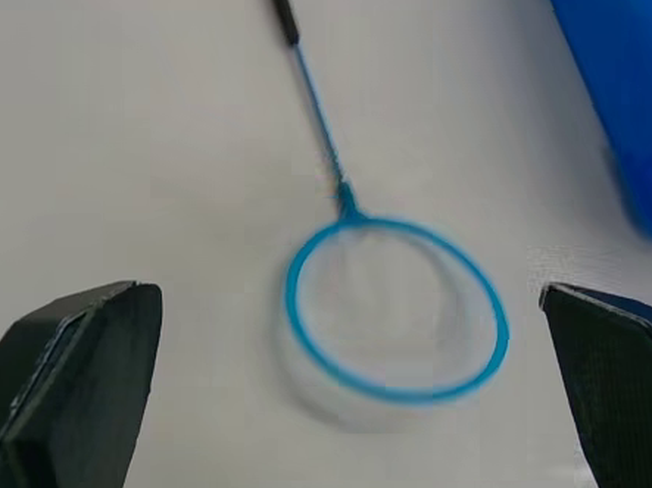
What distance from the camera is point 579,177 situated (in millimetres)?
246

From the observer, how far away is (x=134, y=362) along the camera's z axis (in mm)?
88

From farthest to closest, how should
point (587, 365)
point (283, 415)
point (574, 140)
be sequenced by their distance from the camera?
point (574, 140) → point (283, 415) → point (587, 365)

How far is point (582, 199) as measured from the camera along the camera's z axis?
241mm

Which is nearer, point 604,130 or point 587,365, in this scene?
point 587,365

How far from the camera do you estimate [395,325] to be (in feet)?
0.61

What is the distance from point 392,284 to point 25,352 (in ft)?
0.46

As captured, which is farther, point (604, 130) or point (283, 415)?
point (604, 130)

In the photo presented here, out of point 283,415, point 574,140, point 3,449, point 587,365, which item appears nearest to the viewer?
point 3,449

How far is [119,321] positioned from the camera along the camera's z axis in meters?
0.08

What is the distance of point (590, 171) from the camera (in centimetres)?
25.0

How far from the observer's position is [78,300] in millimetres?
82

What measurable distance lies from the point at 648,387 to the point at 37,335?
2.96 inches

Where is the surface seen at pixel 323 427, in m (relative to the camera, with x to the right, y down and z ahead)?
(-0.001, 0.053, 0.164)

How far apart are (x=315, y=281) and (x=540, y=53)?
6.77 inches

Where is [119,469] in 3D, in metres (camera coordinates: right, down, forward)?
(-0.029, 0.032, 0.080)

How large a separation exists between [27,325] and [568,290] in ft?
0.26

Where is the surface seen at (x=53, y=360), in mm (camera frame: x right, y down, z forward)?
(-31, 13, 66)

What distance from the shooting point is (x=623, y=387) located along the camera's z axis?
0.07 meters

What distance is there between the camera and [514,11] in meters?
0.28

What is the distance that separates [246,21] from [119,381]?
18.2 centimetres

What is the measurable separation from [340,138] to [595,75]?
0.14 m

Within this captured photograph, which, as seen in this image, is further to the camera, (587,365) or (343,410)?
(343,410)
